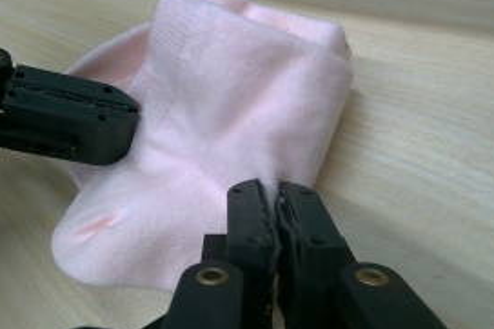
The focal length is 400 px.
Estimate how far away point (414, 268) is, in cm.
10.3
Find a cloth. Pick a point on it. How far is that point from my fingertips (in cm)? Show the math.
Where the fingertips would meet: at (266, 213), depth ≈ 11.2 cm
Cloth: at (231, 69), depth ≈ 9.2 cm
Forward = object depth - fingertip depth = 9.2 - 11.2 = -2.0 cm
Right of the fingertips ≈ -1.0 cm
Down from the fingertips ≈ -3.5 cm
Distance = sqrt(forward^2 + right^2 + down^2) = sqrt((-2.0)^2 + (-1.0)^2 + (-3.5)^2) = 4.2 cm
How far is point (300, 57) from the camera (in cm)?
9.0
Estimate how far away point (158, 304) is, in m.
0.126
